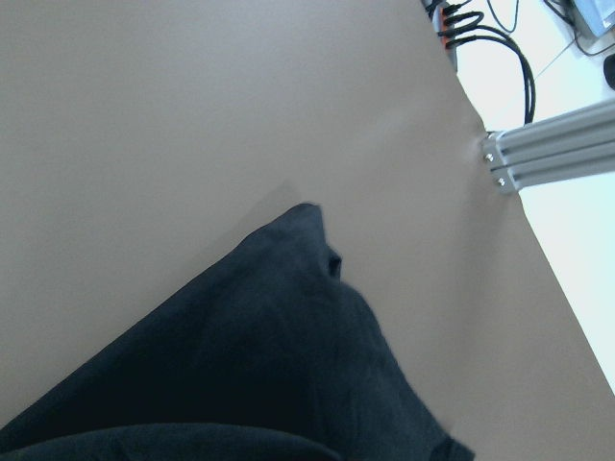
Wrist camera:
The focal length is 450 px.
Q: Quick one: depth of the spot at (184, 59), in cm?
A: 35.7 cm
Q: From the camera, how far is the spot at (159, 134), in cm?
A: 33.9 cm
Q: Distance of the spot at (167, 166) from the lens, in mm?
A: 339 mm
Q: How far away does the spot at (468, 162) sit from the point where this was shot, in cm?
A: 51.9 cm
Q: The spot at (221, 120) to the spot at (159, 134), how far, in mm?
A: 53 mm
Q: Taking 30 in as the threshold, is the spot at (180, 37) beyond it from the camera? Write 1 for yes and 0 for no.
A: 0
